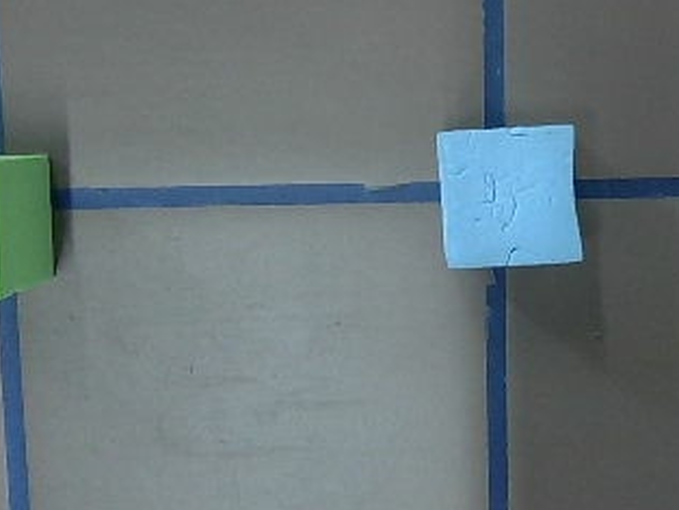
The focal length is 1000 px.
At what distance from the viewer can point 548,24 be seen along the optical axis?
470 millimetres

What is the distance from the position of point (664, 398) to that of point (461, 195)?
15.9 cm

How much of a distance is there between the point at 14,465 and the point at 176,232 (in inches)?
5.63

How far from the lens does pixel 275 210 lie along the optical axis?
0.495 metres

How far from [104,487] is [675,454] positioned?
11.24 inches

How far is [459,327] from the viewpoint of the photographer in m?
0.492

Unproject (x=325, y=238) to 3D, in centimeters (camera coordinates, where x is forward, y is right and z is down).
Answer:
(49.4, -0.6, -0.8)

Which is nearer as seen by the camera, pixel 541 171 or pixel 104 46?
pixel 541 171

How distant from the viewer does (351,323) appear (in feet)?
1.633

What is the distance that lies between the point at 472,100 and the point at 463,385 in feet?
0.462

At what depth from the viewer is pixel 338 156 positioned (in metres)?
0.489

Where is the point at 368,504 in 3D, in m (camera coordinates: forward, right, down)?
(0.508, 0.015, 0.125)

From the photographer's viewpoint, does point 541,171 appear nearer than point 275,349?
Yes

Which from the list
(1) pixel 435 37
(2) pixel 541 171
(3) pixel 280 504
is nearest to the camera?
(2) pixel 541 171

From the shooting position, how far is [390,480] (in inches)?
19.89

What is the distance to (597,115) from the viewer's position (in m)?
0.473

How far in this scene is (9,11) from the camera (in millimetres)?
496

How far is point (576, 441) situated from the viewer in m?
0.493

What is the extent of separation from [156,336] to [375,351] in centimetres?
10.7

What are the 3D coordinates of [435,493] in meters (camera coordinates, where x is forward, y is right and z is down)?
(0.504, 0.048, 0.120)

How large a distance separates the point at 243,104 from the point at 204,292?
0.094 meters

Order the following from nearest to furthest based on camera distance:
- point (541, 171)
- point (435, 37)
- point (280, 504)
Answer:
point (541, 171) → point (435, 37) → point (280, 504)
